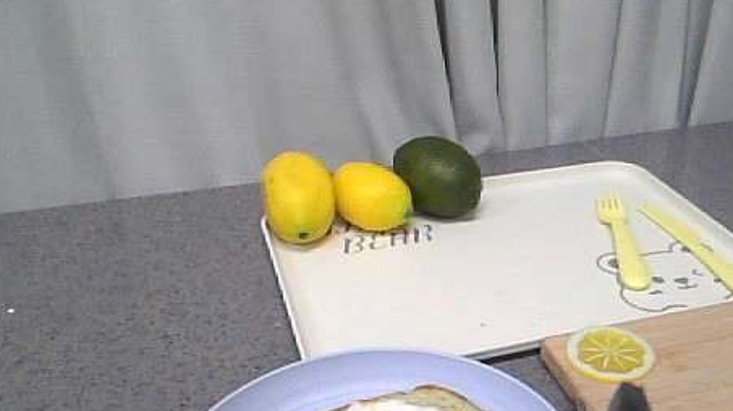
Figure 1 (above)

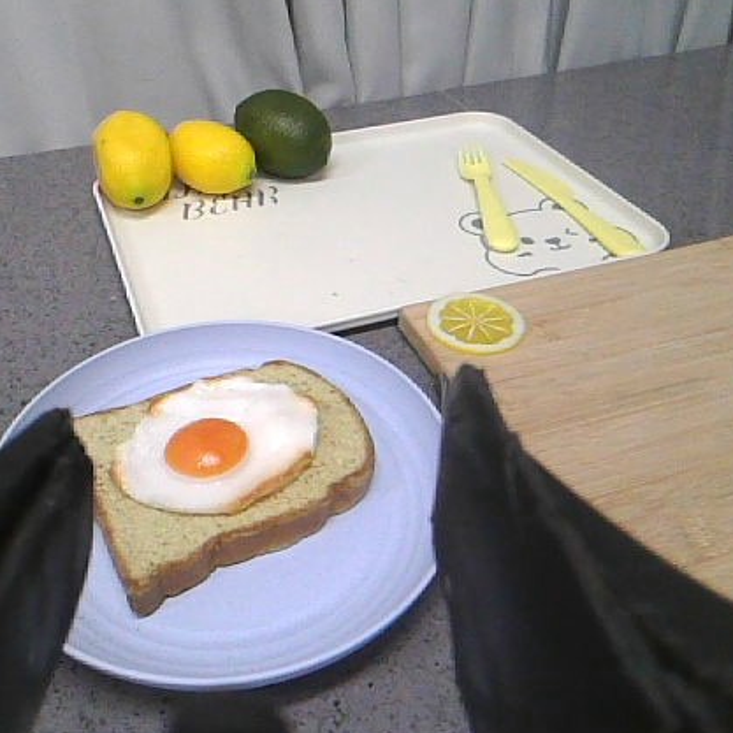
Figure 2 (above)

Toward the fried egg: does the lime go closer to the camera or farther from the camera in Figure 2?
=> closer
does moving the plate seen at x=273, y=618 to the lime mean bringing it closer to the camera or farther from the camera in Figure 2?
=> farther
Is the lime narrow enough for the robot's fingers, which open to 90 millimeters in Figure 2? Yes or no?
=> yes
